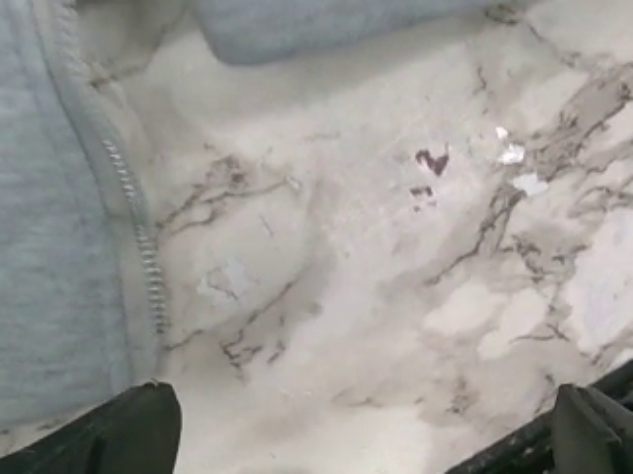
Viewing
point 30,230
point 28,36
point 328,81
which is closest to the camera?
point 28,36

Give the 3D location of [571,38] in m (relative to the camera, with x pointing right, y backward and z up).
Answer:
(0.076, -0.226, 0.059)

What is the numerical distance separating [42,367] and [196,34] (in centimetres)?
9.3

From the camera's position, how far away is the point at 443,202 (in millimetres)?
224

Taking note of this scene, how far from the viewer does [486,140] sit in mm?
224

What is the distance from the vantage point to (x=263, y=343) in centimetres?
21.6

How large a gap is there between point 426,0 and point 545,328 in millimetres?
121

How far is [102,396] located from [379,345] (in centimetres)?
7.8

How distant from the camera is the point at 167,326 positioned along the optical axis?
20.8 centimetres

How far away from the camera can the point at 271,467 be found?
222 mm

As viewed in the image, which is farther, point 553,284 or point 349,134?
point 553,284

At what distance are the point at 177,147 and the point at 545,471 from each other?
0.159 meters

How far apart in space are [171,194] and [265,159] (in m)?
0.026

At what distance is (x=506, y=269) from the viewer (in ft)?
0.764

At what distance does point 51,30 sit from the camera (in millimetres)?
150

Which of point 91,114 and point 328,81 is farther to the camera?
point 328,81

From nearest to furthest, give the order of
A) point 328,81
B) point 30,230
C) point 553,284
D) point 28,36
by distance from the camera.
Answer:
point 28,36, point 30,230, point 328,81, point 553,284

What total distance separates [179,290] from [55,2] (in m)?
0.083

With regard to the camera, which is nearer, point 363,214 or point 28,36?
point 28,36

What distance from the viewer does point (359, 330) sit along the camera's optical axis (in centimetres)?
22.3

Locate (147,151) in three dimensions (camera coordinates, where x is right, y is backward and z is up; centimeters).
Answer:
(-4.2, -20.0, 2.1)

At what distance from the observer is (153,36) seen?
197 millimetres

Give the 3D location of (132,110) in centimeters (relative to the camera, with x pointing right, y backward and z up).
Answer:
(-4.5, -19.8, 3.1)
